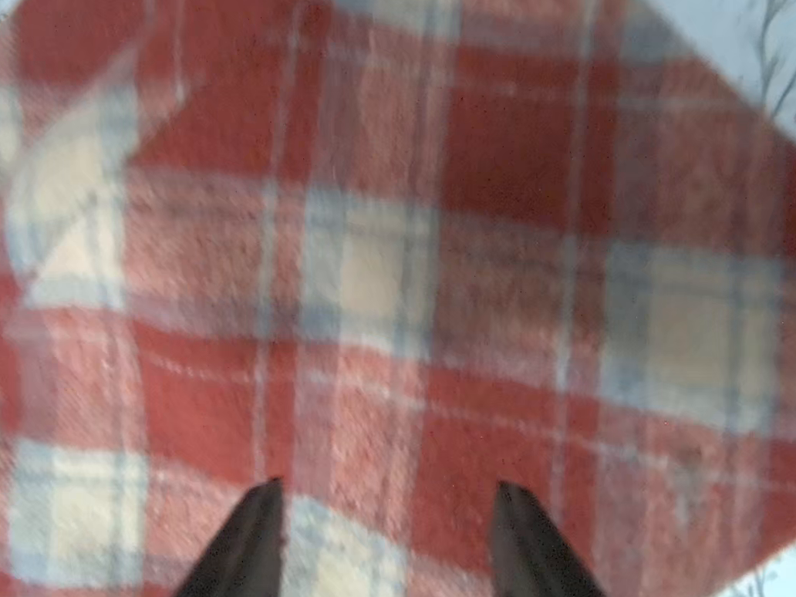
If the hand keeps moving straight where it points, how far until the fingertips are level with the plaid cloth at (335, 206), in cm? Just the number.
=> 9.3
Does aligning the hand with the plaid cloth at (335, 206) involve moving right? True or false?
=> False
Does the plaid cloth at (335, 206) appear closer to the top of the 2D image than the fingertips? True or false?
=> True
